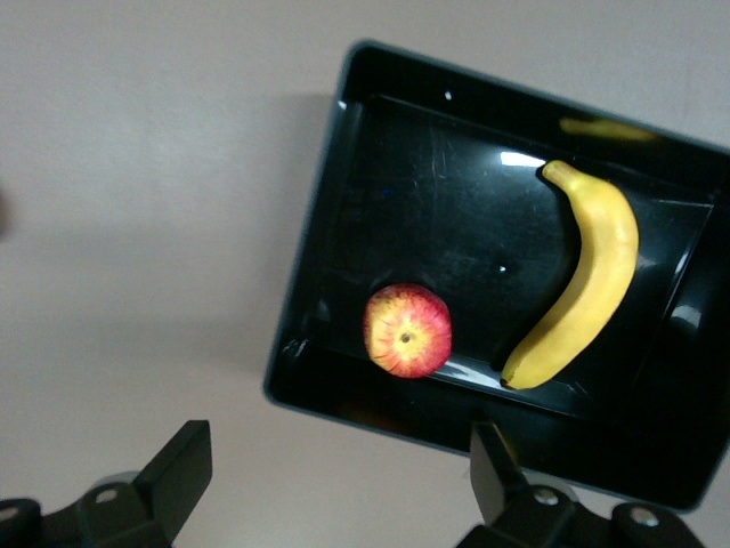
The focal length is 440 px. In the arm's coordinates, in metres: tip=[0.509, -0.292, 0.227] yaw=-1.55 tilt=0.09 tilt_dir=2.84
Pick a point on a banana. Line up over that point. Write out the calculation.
Banana: pixel (591, 297)
Spot straight below the gripper: (362, 314)
Offset right in the image ≈ 0.176 m
Offset up in the image ≈ 0.013 m
Image right, in the arm's axes = (cos(yaw), sin(yaw)) = (cos(-1.55), sin(-1.55)) = (0.021, -1.000)
Image up, in the arm's axes = (-sin(yaw), cos(yaw)) = (1.000, 0.021)
Move = offset right * image right + offset up * image up = 0.176 * (0.021, -1.000) + 0.013 * (1.000, 0.021) = (0.017, -0.176) m
New position = tip + move = (0.509, -0.292) + (0.017, -0.176) = (0.526, -0.468) m
Distance to move = sqrt(0.017^2 + (-0.176)^2) = 0.177 m
Already lined up (within 0.02 m)? 0.177 >= 0.02, so no
